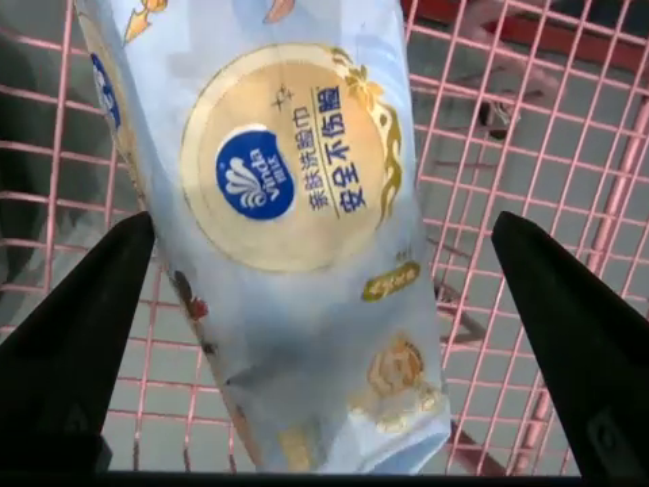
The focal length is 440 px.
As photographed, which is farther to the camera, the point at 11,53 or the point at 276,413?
the point at 11,53

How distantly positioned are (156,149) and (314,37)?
0.05 metres

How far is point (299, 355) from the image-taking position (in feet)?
0.41

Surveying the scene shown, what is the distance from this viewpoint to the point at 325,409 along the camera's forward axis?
132 millimetres

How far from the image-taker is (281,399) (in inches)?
5.03

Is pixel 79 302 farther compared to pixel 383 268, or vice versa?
pixel 383 268

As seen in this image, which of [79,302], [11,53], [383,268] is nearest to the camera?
[79,302]

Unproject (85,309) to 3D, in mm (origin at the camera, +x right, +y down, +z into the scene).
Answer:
(-50, 14, 90)

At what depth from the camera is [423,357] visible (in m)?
0.15

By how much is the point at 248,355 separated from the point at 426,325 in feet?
0.19

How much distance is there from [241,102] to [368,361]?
8.2 centimetres

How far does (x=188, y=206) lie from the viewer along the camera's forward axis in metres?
0.11

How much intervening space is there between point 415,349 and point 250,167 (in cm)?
7.8

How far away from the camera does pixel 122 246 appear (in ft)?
0.37

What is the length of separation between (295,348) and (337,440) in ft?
0.11

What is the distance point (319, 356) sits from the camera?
5.01 inches

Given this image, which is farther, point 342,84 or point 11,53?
point 11,53

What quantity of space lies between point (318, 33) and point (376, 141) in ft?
0.10

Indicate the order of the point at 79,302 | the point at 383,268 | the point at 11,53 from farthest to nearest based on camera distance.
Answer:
1. the point at 11,53
2. the point at 383,268
3. the point at 79,302

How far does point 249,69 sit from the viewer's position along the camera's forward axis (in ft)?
0.34

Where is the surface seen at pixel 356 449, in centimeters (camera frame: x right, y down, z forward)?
(1.0, 6.4, 13.9)

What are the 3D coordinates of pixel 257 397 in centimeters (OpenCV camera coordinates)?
(-1.9, 4.4, 12.7)

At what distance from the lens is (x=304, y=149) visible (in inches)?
4.46
